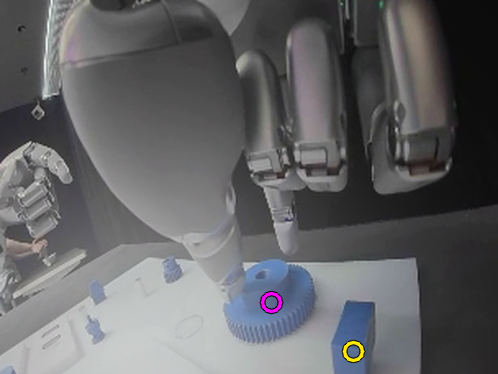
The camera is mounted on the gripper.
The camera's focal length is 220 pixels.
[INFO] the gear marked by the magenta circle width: 0.055 m
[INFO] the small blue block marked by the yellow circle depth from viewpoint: 0.061 m
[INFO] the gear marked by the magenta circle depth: 0.120 m
